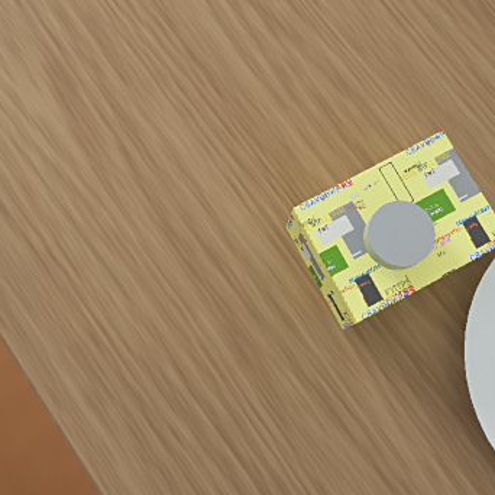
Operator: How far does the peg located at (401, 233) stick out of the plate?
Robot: ~1.1 centimeters.
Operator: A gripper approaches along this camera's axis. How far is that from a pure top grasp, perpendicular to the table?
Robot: ~10 deg.
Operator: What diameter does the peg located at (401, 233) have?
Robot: ~2.7 centimeters.
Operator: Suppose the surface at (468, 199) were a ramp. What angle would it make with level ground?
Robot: ~0 deg.
